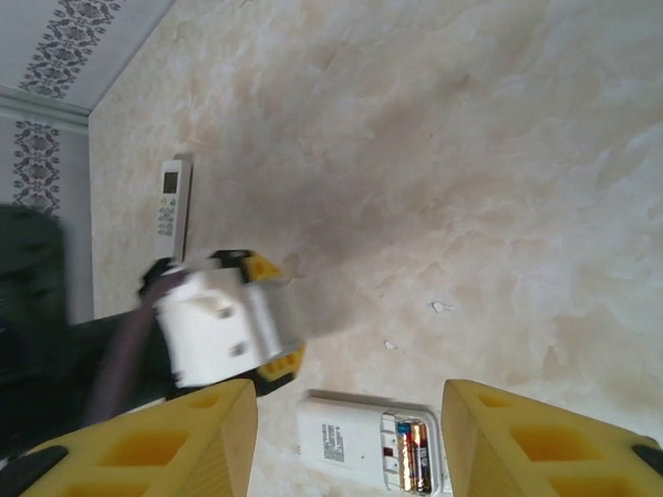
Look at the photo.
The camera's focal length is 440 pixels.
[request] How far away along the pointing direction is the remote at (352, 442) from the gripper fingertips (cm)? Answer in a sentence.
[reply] Measured along the approach axis, the fingertips are short of the remote at (352, 442) by 15.1 centimeters.
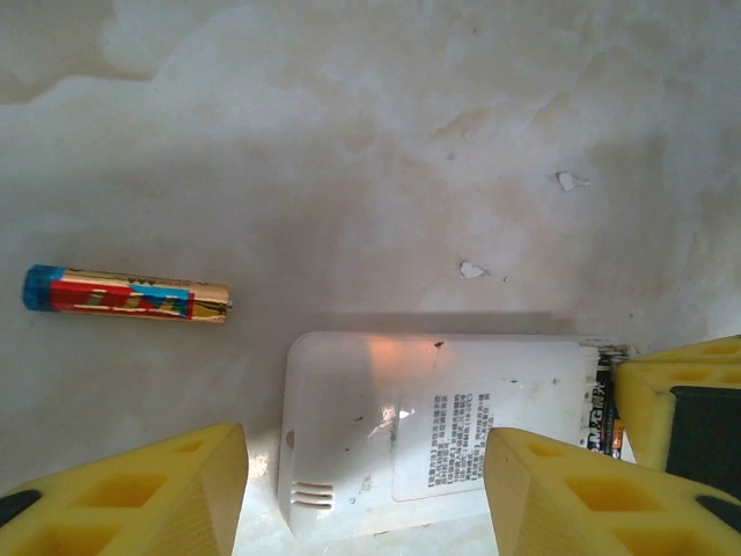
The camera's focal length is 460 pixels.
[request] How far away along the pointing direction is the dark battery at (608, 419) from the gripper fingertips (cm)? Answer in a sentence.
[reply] Measured along the approach axis, the fingertips are short of the dark battery at (608, 419) by 4.7 centimeters.
